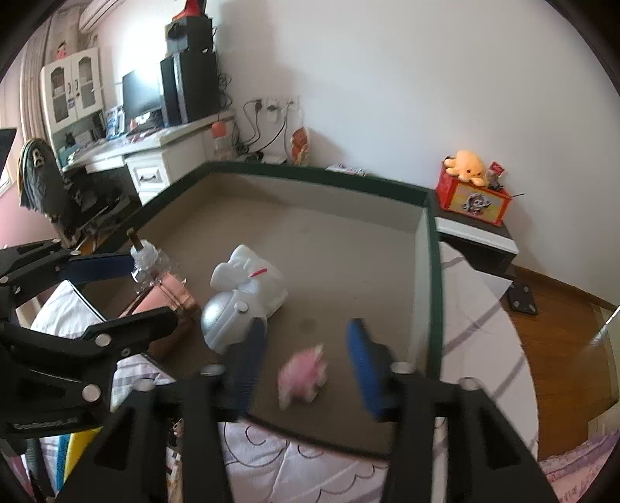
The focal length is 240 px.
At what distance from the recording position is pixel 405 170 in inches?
40.48

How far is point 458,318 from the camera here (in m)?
0.17

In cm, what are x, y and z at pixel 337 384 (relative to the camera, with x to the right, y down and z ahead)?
(2.0, 7.6, 13.7)

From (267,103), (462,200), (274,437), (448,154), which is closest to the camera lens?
(274,437)

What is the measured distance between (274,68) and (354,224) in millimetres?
1098

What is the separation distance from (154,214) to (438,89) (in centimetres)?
113.7

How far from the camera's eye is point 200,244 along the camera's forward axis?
0.24 m

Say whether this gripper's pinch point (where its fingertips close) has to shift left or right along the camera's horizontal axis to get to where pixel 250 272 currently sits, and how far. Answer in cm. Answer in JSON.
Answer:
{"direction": "left", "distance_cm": 3.5}

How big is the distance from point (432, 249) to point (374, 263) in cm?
6.3

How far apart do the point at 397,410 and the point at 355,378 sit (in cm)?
8.2

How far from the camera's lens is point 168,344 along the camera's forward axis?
0.455 feet

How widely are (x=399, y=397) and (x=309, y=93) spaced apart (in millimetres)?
1195

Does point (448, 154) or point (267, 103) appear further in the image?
point (267, 103)

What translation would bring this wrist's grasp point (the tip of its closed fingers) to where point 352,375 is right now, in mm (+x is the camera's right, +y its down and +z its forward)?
(29, 35, 12)

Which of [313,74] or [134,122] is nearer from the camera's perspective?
[313,74]

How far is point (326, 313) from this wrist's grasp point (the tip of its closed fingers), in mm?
51

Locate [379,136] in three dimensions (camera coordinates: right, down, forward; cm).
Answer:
(34.7, -59.9, 95.9)

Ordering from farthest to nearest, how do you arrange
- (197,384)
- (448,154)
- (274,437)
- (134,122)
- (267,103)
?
1. (134,122)
2. (267,103)
3. (448,154)
4. (274,437)
5. (197,384)

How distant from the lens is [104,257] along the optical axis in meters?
0.12

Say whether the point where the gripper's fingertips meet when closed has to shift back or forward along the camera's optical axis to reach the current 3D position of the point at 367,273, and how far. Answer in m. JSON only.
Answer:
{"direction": "forward", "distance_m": 0.079}

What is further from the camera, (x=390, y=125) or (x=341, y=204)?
(x=390, y=125)

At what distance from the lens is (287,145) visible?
111.7 cm

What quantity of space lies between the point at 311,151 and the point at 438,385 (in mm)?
1217

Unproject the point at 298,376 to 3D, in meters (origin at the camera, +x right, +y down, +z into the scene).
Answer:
(-0.004, 0.067, 0.133)

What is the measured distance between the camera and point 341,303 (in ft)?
0.61

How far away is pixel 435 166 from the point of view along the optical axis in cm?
95.3

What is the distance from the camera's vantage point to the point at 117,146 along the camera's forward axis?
2.797 feet
